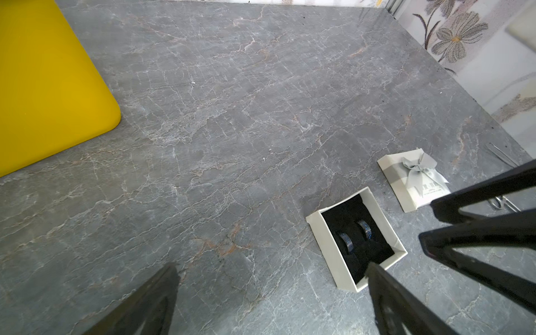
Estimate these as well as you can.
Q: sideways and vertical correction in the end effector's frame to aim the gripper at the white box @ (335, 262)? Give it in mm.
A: 62mm to the right / 74mm down.
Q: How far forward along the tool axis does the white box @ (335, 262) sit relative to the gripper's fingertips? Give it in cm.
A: Around 6.1cm.
